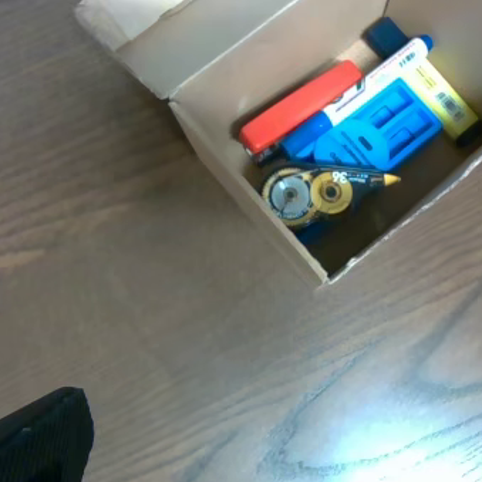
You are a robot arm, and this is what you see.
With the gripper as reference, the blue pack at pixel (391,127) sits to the right.
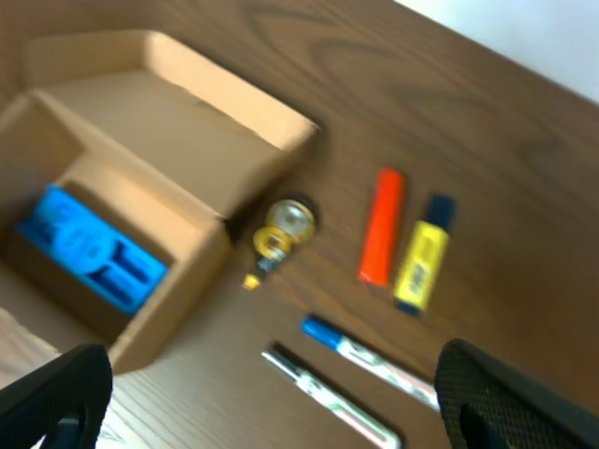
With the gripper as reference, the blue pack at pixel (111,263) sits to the left.
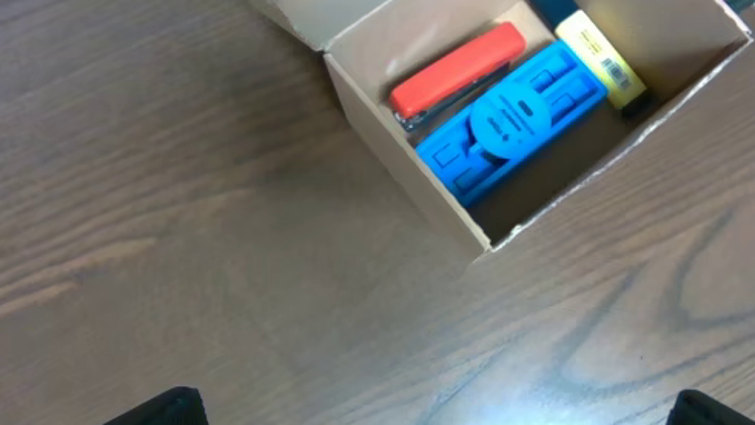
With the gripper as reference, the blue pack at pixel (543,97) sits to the right.
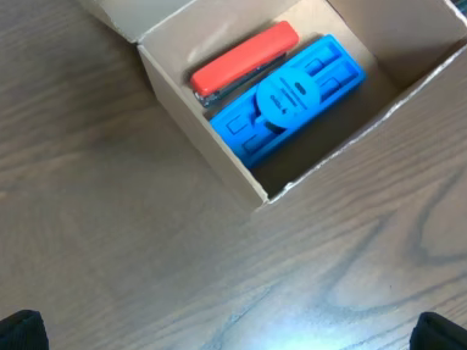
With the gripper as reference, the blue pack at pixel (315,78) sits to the right.
